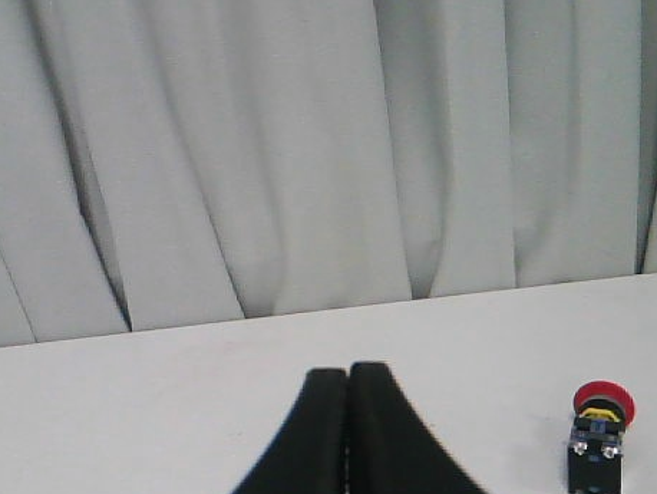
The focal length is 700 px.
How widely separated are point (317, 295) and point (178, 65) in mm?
251

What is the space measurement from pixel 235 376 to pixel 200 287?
0.112 m

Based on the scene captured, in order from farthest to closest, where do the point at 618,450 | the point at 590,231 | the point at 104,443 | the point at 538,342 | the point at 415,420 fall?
the point at 590,231
the point at 538,342
the point at 104,443
the point at 618,450
the point at 415,420

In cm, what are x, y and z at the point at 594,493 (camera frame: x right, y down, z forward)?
(16.2, 15.0, 42.3)

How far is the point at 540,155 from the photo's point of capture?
0.655m

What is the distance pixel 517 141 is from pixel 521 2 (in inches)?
4.83

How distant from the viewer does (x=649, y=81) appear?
637 millimetres

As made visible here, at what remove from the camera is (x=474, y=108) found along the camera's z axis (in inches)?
24.26

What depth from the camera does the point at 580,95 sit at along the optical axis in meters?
0.625

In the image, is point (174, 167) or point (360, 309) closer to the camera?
point (174, 167)

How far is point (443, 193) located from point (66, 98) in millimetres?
347

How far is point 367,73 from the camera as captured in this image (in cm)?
60.8

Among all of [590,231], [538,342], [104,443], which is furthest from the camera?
[590,231]

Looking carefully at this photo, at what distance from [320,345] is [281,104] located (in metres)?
0.223

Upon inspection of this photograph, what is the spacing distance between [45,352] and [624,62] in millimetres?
608

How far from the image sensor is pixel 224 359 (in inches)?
25.74

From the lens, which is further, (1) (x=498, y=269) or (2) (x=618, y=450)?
(1) (x=498, y=269)

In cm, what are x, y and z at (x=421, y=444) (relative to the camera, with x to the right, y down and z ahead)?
(1.2, 2.6, 9.1)

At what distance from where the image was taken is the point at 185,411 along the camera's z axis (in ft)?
1.891

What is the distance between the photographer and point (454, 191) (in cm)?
64.9

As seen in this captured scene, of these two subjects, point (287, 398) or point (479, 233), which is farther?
point (479, 233)

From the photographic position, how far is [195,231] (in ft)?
2.189

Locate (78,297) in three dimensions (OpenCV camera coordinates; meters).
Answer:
(-0.243, 0.050, 0.699)
